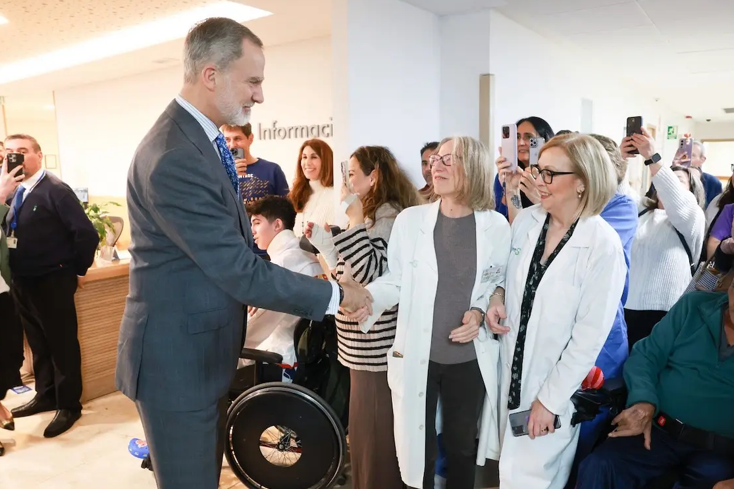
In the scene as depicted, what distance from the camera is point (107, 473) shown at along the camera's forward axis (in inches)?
105

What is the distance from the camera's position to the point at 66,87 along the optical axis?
7.97 metres

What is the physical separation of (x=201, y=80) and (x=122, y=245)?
22.4 ft

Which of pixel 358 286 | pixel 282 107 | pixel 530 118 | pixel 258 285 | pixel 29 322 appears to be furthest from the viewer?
pixel 282 107

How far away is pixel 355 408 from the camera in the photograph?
206 centimetres

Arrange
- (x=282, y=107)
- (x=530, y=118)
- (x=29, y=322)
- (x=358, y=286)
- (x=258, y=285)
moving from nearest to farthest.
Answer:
(x=258, y=285) → (x=358, y=286) → (x=530, y=118) → (x=29, y=322) → (x=282, y=107)

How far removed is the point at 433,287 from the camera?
1.86 meters

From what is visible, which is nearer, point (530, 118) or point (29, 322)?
point (530, 118)

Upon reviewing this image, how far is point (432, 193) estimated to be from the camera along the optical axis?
3.06 m

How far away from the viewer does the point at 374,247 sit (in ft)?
6.70

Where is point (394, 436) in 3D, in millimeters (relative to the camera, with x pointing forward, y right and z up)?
(1963, 105, -727)

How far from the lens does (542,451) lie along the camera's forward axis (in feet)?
5.59

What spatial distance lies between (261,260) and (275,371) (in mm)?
1264

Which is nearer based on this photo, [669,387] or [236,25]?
[236,25]

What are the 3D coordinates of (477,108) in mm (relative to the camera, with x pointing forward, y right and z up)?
(4143, 886, 1085)

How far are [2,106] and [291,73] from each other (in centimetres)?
818

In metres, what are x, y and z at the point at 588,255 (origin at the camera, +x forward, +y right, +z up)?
(1.65, 0.71, -0.03)

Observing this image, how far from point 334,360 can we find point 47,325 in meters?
1.94

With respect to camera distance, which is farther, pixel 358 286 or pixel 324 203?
pixel 324 203

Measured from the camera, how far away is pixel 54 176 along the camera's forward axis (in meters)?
3.11

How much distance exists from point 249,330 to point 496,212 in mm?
1296

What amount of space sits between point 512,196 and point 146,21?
3967mm

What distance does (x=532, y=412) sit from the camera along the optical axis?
5.54 feet
